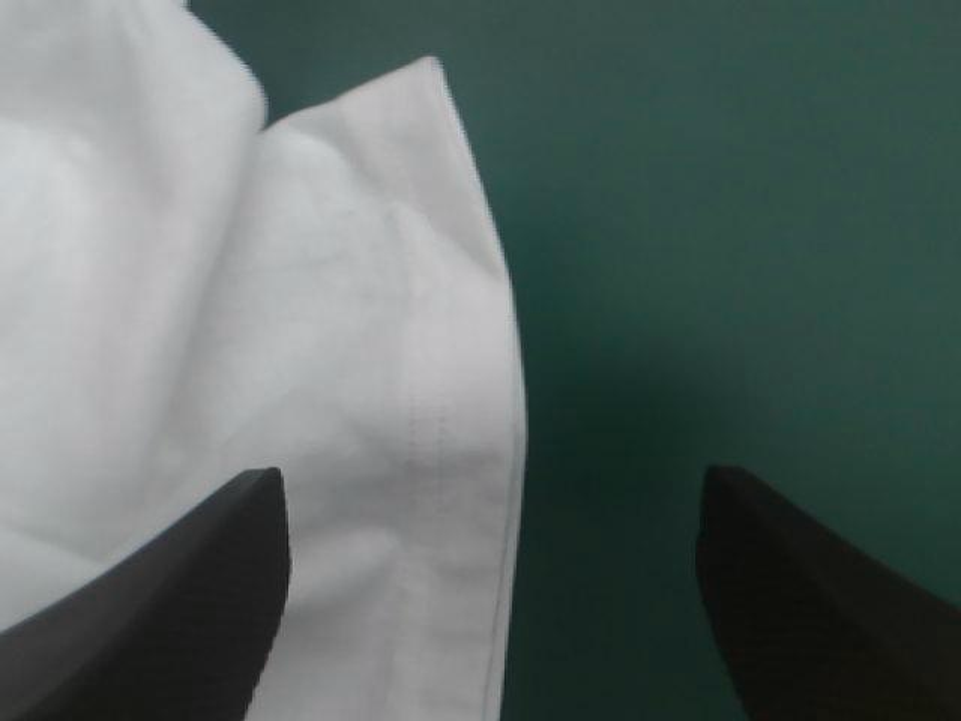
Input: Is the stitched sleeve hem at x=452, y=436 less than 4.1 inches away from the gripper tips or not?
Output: yes
